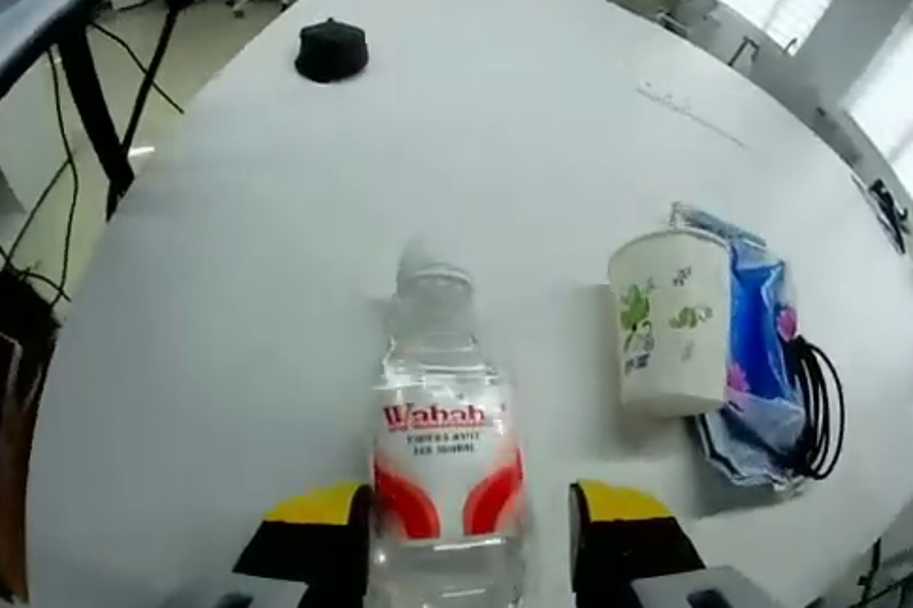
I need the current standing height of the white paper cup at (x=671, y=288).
2.8 inches.

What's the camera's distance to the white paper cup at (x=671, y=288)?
6.7 inches.

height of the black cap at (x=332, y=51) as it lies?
1.3 inches.

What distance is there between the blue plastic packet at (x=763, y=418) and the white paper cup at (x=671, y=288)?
4.2 inches.

